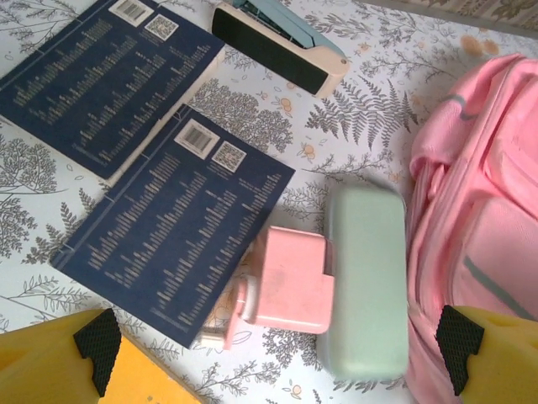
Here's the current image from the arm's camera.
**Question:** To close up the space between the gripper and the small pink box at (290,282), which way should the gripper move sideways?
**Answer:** right

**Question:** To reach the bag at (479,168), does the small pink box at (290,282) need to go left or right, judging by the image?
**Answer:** right

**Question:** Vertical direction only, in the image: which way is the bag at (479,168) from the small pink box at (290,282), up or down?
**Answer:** up

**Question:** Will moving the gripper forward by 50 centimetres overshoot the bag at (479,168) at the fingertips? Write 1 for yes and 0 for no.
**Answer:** 1

